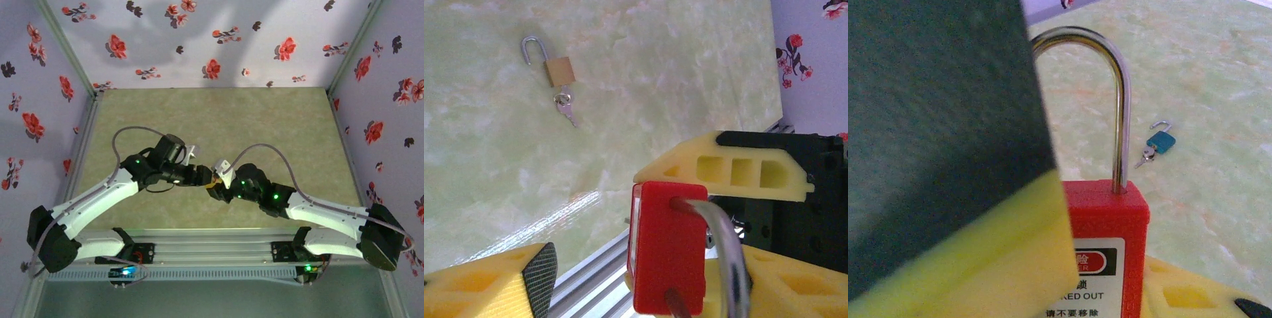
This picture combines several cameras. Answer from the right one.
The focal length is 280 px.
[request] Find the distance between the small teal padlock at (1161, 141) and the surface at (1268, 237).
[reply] It's about 14.2 cm.
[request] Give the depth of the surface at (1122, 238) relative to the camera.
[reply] I'd estimate 6.7 cm.
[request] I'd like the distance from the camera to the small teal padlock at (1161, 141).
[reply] Estimated at 33.0 cm.
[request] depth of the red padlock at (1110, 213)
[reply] About 6.5 cm.
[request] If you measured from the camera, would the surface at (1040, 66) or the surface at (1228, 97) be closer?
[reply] The surface at (1228, 97) is nearer the lens.
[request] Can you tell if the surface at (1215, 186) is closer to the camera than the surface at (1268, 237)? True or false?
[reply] false
